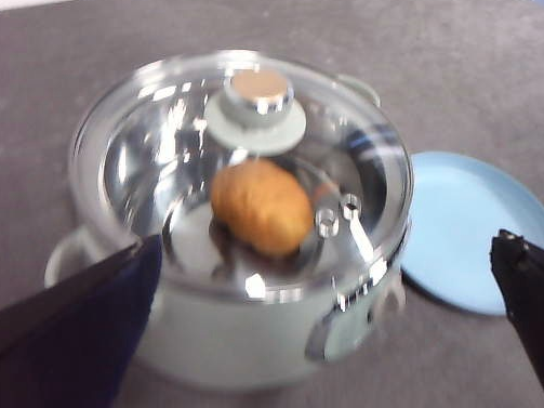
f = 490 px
range to the lid at (185, 118) from gripper tips = 0.312 m.
the plate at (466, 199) depth along approach from the jaw tips = 0.382 m.
the plate sideways correction = Right by 0.154 m.
range to the golden-brown potato from gripper tips = 0.244 m.
